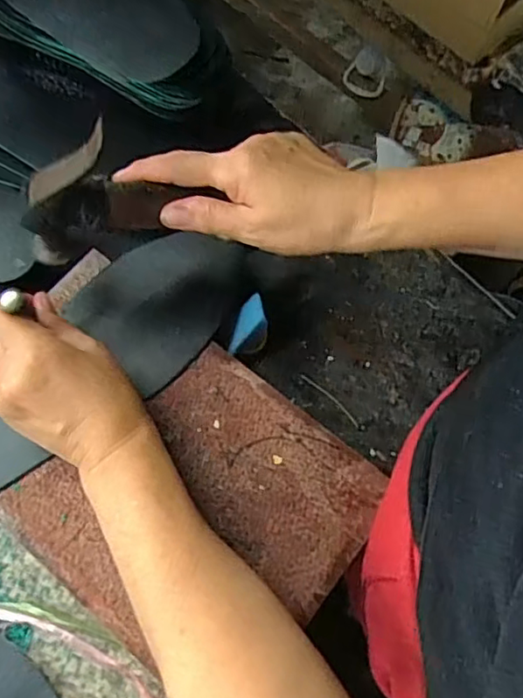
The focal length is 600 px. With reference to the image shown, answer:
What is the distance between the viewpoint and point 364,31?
103.2cm

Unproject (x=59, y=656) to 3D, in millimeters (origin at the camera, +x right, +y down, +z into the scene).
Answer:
(-126, 191, 385)

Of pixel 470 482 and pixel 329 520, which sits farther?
pixel 329 520

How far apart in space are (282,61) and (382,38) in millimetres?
602

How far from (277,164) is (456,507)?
20.3 cm

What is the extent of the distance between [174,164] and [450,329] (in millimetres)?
259

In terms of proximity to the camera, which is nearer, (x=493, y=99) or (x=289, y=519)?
(x=289, y=519)

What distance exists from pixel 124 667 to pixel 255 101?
0.441m

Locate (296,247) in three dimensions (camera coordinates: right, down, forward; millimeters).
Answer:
(20, -58, 339)

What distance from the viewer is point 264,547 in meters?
0.389

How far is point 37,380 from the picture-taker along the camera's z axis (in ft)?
1.107

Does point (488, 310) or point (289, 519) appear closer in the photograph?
point (289, 519)

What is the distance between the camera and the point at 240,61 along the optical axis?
4.914ft

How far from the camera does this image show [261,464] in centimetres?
40.4

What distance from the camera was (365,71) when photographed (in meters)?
1.192

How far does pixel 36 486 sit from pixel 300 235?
0.237 metres

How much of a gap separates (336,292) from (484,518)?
0.787 ft

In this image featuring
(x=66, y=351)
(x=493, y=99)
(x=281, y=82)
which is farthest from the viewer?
(x=281, y=82)

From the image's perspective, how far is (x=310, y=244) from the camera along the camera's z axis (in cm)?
33.7

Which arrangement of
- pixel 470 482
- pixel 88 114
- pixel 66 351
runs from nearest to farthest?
pixel 470 482 < pixel 66 351 < pixel 88 114

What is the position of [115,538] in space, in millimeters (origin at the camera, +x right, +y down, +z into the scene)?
(-79, 102, 331)

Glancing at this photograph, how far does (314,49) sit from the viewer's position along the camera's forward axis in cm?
116.7

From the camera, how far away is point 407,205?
1.060 ft
